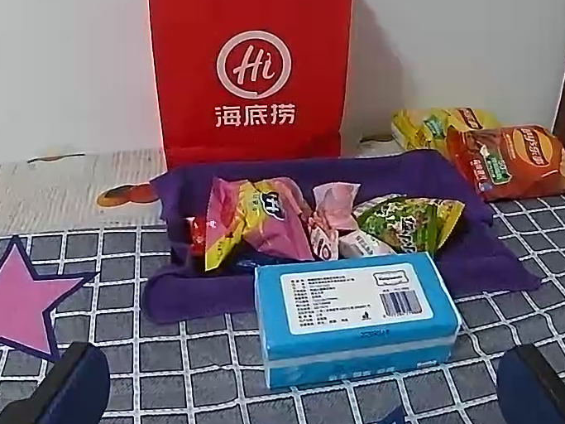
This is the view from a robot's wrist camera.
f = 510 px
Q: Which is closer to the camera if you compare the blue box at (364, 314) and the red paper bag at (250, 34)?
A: The blue box is nearer.
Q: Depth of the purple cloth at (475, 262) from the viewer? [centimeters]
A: About 47.3 centimeters.
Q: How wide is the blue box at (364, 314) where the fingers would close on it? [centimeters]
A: My estimate is 9.8 centimeters.
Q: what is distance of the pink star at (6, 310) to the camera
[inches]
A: I'd estimate 17.0 inches.
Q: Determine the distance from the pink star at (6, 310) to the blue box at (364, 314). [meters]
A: Somewhere around 0.343 meters.
